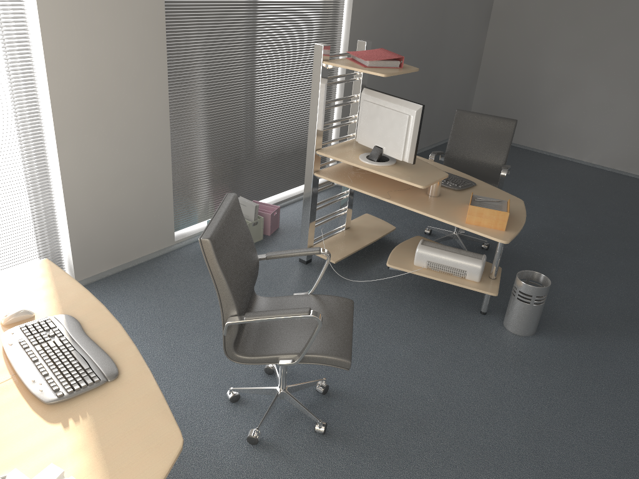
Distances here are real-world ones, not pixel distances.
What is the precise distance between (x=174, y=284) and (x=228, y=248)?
1.58 meters

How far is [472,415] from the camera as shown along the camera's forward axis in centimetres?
287

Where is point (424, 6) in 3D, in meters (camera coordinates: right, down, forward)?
(1.11, -2.45, 5.82)

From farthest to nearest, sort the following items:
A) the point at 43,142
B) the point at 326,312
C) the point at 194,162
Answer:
the point at 194,162 → the point at 43,142 → the point at 326,312

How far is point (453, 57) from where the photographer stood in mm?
6734

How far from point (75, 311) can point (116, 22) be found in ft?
6.19

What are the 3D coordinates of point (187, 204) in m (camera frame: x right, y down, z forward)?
(-1.01, -0.27, 4.25)

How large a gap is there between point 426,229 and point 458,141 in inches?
31.1

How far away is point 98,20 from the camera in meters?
3.14

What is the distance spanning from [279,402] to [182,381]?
53 centimetres

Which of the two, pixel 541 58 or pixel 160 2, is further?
pixel 541 58

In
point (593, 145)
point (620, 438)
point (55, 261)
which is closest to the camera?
point (620, 438)

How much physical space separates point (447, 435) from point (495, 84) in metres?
5.83

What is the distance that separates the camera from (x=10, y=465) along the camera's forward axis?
153 centimetres

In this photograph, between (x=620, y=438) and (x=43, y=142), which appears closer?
(x=620, y=438)

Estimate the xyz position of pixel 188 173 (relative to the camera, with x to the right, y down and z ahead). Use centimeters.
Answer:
(-98, -49, 415)

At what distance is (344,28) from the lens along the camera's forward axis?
16.4 feet

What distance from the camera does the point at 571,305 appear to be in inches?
154

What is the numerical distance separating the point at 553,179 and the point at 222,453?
17.1 ft

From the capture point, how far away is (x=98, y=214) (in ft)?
11.7

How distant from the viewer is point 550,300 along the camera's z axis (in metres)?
3.95

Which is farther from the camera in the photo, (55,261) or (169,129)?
(169,129)

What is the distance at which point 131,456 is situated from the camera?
5.21ft
